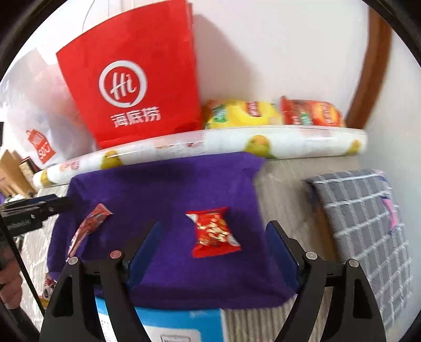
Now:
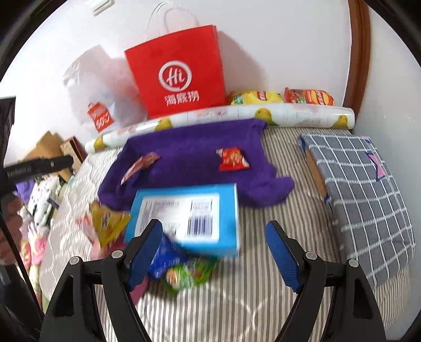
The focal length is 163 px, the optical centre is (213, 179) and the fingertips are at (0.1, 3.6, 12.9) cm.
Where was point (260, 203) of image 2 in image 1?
[255, 305]
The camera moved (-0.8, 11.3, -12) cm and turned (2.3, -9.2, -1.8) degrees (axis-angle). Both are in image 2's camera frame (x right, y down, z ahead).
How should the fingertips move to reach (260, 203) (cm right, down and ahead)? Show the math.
In image 1: (255, 305)
Lens distortion: too large to triangulate
Depth by eye ≈ 24.4 cm
Right of the camera ≈ 7.3 cm
Down from the camera ≈ 3.7 cm
From the fingertips = (right, down, depth) - fingertips = (7.3, 3.7, 24.4) - (0.1, 3.6, 12.9) = (7.2, 0.1, 11.5) cm
Between the fingers? no
